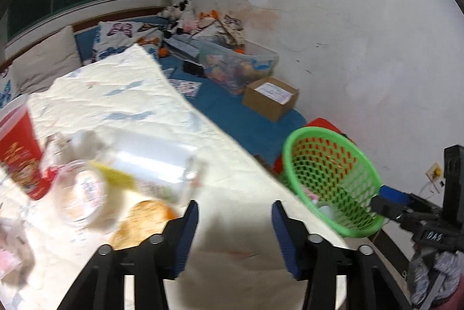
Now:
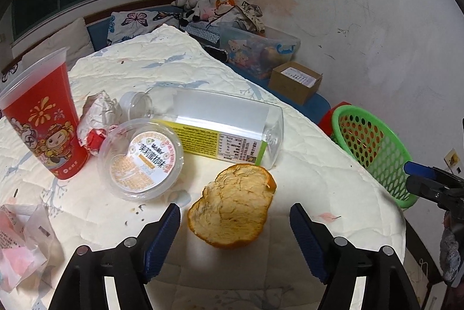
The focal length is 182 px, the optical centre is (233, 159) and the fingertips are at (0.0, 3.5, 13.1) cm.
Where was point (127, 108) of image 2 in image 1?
[77, 145]
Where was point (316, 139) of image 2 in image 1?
[247, 174]
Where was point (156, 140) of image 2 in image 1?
[91, 178]
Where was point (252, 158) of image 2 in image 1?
[166, 196]
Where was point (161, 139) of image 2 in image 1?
[95, 178]
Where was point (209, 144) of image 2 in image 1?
[132, 182]
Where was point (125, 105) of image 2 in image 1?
[76, 142]
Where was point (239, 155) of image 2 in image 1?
[154, 193]
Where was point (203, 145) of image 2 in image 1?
[129, 183]
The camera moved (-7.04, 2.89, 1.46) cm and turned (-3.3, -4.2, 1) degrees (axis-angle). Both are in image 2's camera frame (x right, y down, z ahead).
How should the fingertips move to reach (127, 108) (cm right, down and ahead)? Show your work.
Match in image 1: (77, 145)
Lens distortion: too large to triangulate
Depth ≈ 14.7 cm
Right of the camera ≈ -10.1 cm
Down from the camera ≈ -4.8 cm
From the fingertips = (right, down, depth) - fingertips = (-10.1, -4.8, 14.7) - (0.0, 3.5, 13.1) = (-10.1, -8.3, 1.6) cm
Would closing now pinch that exact spot? no
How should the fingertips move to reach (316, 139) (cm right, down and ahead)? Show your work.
Match in image 1: (247, 174)
Lens distortion: too large to triangulate
Depth ≈ 20.7 cm
Right of the camera ≈ 10.2 cm
Down from the camera ≈ -2.4 cm
From the fingertips = (right, down, depth) - fingertips = (10.2, -2.4, 20.7) - (0.0, 3.5, 13.1) = (10.2, -5.9, 7.6) cm
Would closing now pinch that exact spot? no
